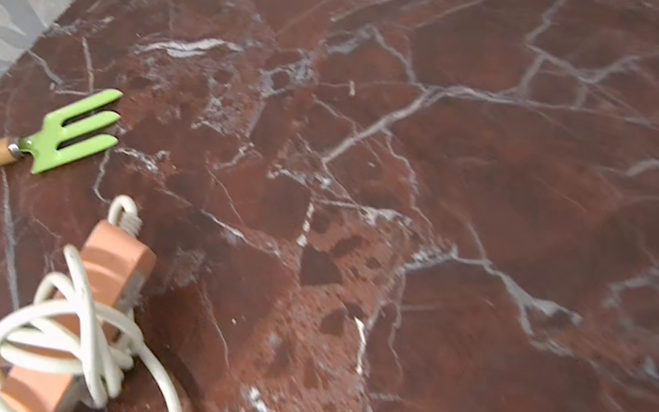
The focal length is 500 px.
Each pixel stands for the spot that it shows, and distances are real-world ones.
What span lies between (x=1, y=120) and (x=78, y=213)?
19.6 centimetres

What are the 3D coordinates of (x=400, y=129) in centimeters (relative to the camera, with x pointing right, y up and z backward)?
(4.1, 4.5, -33.3)

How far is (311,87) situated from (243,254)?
0.425 feet

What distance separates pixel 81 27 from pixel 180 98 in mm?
208

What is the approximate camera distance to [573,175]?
0.952ft

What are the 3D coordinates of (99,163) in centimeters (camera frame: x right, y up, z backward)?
(-19.8, 3.4, -39.7)

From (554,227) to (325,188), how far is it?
0.411 feet

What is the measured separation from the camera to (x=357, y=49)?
1.236 ft

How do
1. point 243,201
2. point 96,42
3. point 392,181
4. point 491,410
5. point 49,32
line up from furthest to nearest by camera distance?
point 49,32 > point 96,42 > point 243,201 > point 392,181 > point 491,410

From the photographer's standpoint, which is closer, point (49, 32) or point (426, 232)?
point (426, 232)

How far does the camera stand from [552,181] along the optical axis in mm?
292

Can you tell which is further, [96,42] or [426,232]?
[96,42]

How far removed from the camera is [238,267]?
0.31 meters

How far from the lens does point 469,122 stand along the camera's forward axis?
32.2 cm

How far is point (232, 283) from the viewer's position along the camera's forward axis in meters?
0.31

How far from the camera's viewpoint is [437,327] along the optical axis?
0.27m

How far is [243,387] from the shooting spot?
0.906ft

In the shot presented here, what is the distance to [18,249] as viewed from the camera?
1.228 feet

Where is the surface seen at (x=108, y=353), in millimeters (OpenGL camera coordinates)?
(-115, -71, -240)

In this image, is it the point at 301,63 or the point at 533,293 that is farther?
the point at 301,63

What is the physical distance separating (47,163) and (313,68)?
24.8 cm

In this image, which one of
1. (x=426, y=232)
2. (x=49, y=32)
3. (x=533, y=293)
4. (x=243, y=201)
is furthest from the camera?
(x=49, y=32)

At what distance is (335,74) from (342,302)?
163mm
